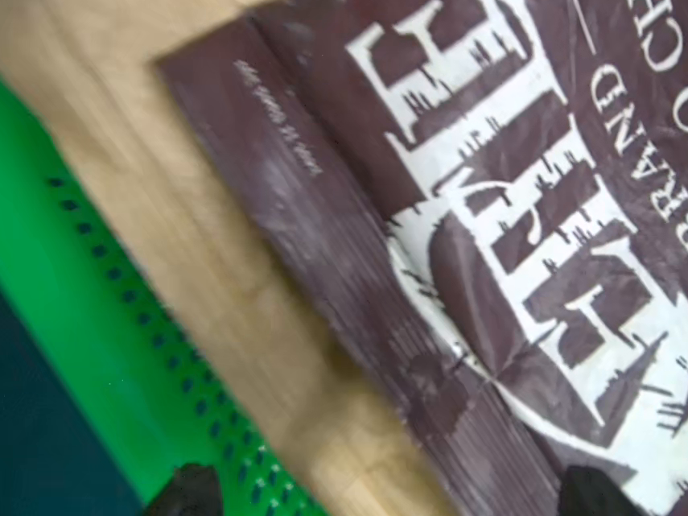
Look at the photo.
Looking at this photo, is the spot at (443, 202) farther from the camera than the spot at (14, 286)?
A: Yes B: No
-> B
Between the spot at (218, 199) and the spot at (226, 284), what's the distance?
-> 0.018 m
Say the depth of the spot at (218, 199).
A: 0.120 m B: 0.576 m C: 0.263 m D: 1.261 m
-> A
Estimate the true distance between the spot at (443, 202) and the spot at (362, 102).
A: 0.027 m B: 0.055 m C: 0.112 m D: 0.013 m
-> A
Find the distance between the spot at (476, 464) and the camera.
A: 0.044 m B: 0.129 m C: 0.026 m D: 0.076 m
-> B
